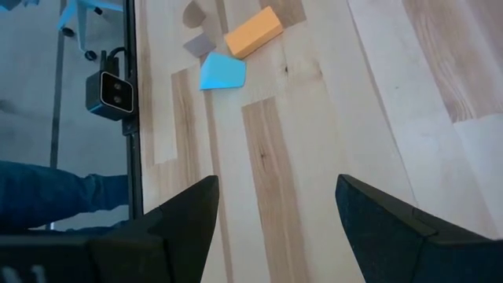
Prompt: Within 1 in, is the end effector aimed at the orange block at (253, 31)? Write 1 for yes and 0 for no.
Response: 0

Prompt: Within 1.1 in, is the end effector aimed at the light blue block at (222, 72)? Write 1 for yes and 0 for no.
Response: 0

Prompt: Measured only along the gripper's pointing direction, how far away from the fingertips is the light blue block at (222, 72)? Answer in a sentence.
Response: Projected onto the approach axis, the distance from the fingertips to the light blue block at (222, 72) comes to 18.9 cm.

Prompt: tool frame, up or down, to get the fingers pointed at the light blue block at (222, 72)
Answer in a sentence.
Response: For pointing at the light blue block at (222, 72), the required vertical shift in gripper coordinates is up.

